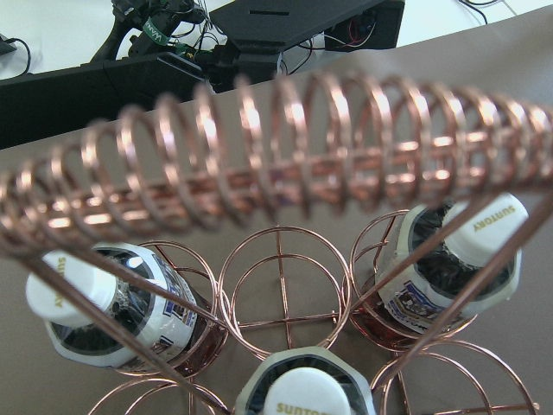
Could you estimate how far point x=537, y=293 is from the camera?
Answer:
Roughly 361mm.
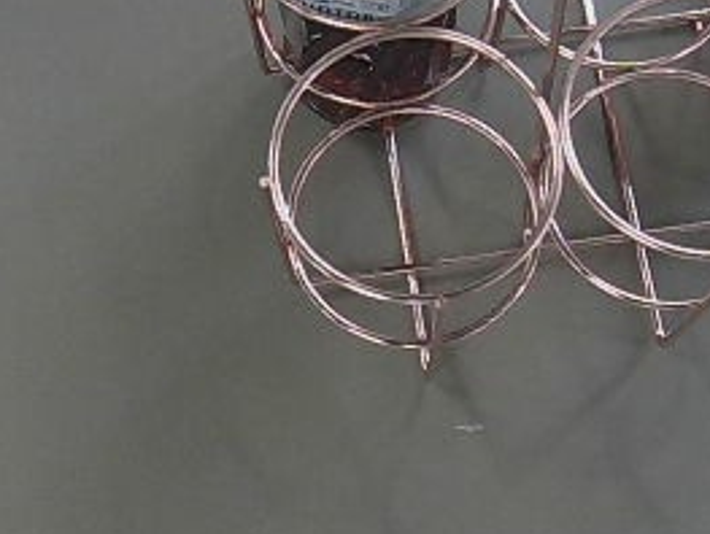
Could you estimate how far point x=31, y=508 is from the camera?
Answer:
Roughly 455mm.
